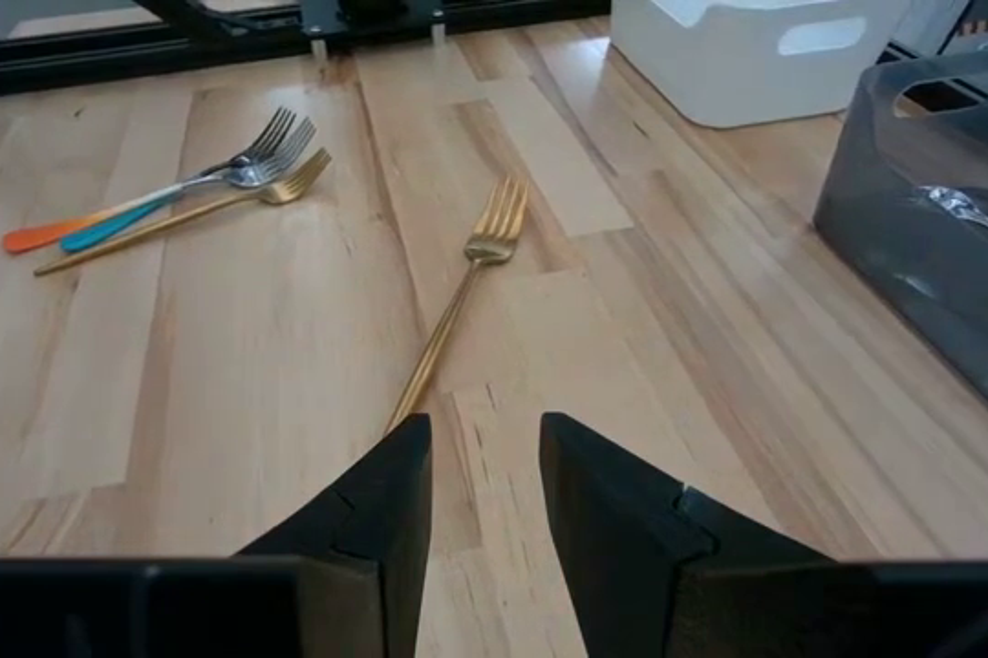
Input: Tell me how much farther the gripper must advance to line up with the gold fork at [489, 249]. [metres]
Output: Approximately 0.23m.
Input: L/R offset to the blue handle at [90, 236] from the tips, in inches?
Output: Approximately 9in left.
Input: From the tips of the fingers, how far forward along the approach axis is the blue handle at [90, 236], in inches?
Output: 10in along the approach axis.
